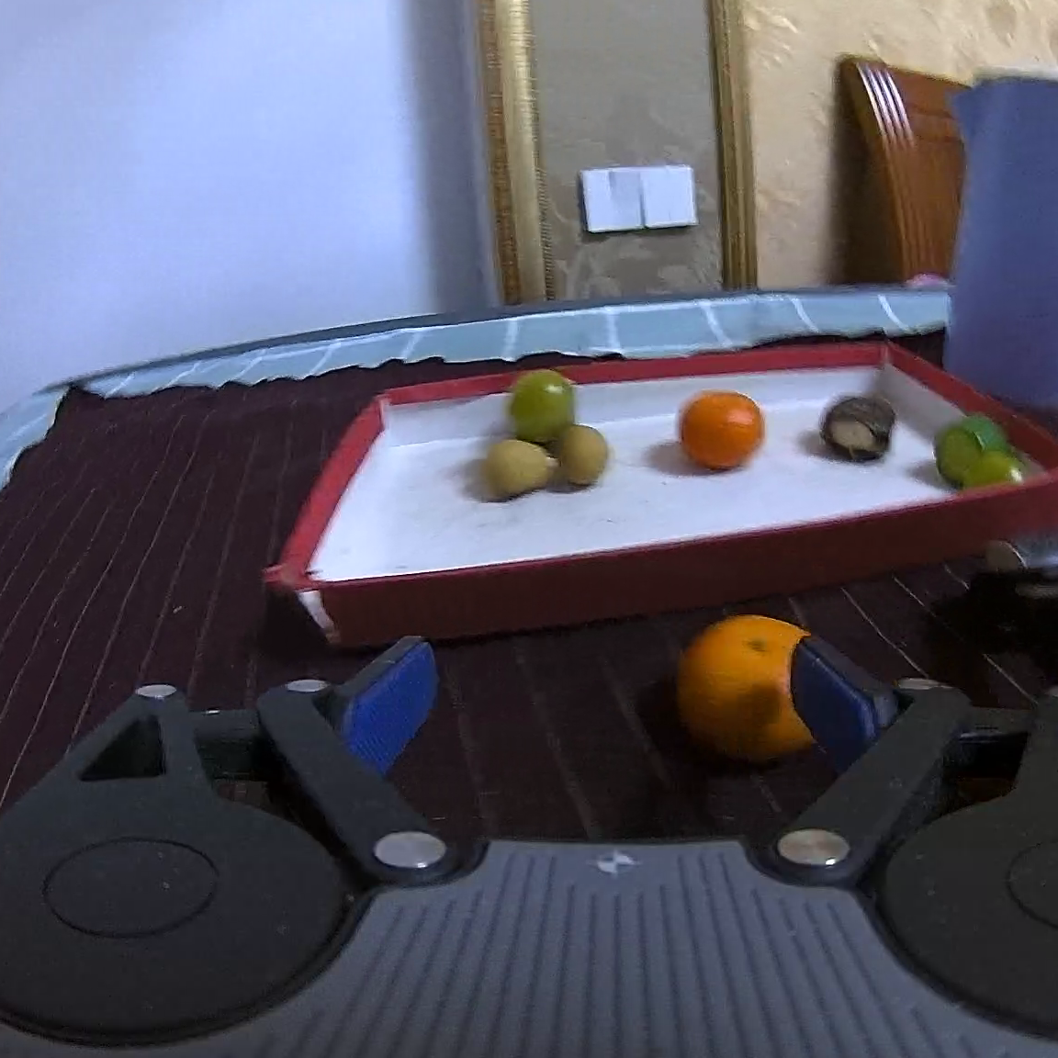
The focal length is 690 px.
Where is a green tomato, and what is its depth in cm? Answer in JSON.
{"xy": [540, 399], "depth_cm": 31.4}
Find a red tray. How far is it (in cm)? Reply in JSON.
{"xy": [398, 545], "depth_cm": 28.7}
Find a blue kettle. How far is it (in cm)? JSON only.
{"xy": [1056, 292], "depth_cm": 36.8}
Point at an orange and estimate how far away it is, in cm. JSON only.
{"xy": [735, 703], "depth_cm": 16.9}
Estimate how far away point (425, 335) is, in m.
0.622
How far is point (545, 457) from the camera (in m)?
0.322
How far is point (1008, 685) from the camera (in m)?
0.190
